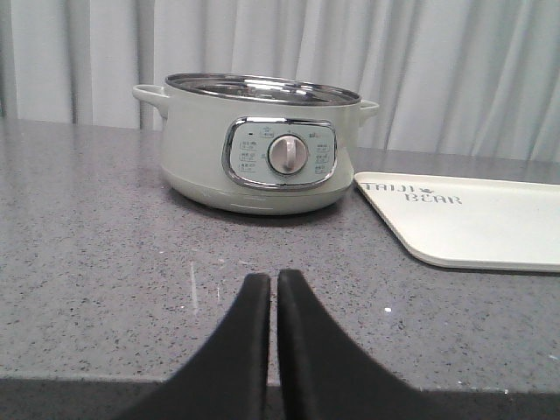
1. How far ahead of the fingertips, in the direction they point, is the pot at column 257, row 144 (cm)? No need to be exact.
around 32cm
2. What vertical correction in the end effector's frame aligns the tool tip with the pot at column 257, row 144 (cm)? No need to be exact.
down: 4cm
